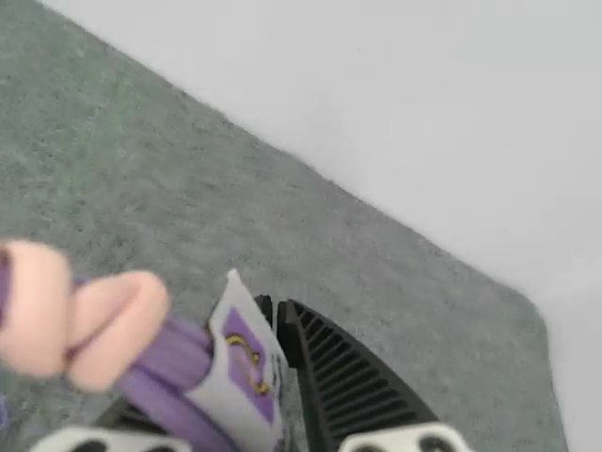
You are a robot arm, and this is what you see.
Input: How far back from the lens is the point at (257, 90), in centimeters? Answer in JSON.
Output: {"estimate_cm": 41.4}
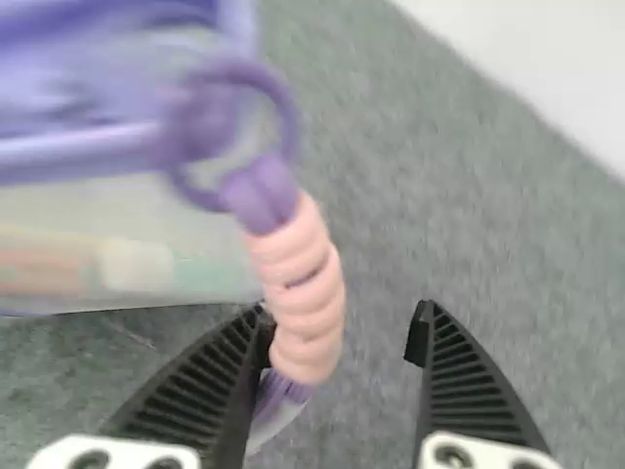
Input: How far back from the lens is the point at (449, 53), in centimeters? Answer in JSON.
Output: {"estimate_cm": 42.7}
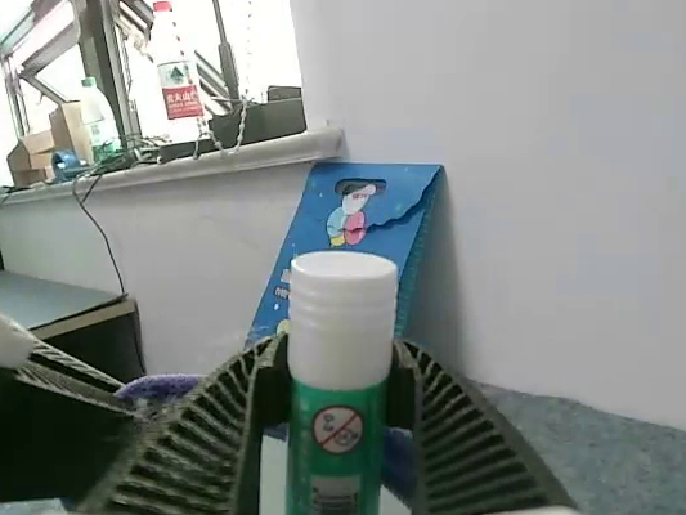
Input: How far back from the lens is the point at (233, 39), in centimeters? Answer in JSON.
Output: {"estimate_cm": 101.2}
